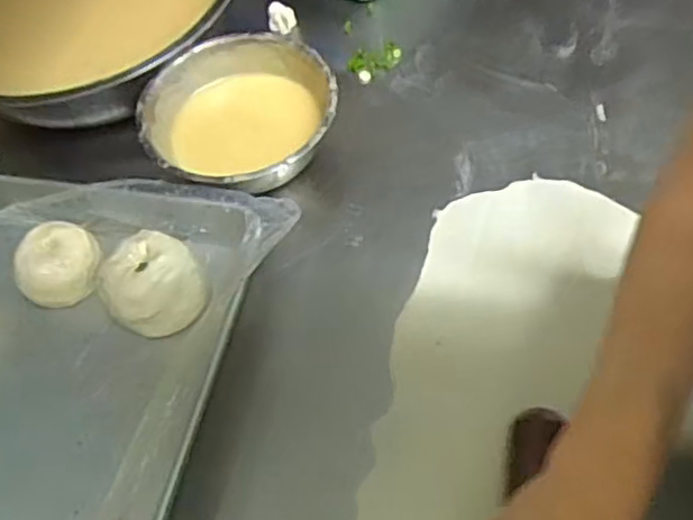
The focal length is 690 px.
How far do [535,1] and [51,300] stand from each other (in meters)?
0.550

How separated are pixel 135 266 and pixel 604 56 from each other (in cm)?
48.0

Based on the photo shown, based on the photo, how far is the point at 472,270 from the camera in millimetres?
554

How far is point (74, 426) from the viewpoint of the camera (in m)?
0.550

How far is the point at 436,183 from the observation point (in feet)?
2.000

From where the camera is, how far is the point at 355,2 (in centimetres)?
75.8

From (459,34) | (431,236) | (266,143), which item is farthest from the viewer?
(459,34)

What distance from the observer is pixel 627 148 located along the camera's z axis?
0.586m

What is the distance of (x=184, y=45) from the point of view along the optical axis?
0.615 m

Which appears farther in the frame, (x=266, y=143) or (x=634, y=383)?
(x=266, y=143)

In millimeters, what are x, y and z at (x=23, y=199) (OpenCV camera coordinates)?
(-278, -53, 616)

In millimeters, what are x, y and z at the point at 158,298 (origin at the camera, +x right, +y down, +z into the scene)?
(-139, 28, 526)

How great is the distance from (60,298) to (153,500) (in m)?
0.185

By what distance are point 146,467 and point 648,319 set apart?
342mm

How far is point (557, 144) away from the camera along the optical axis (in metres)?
0.620

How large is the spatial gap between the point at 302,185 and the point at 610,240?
274 mm

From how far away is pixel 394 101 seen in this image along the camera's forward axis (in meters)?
0.673

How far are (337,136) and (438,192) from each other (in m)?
0.117

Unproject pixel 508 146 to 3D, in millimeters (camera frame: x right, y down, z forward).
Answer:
(147, -103, 622)

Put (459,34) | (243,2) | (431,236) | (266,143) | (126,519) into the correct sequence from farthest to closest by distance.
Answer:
(243,2)
(459,34)
(266,143)
(431,236)
(126,519)

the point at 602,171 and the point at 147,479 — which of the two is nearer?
the point at 147,479

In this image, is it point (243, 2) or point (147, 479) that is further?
point (243, 2)

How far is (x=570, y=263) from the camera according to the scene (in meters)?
0.550
